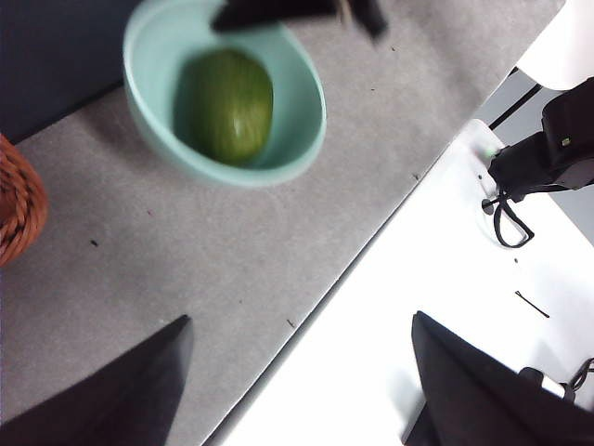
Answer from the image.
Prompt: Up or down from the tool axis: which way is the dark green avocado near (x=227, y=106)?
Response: Go up.

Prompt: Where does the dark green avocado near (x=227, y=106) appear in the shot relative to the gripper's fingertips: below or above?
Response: The dark green avocado near (x=227, y=106) appears above the gripper's fingertips in the shot.

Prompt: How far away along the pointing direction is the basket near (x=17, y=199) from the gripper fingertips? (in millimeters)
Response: That'd be 117 mm.

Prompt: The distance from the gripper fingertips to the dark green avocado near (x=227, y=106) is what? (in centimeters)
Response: roughly 18.9 cm

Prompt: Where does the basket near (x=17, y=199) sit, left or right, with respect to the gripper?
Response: Should be left.

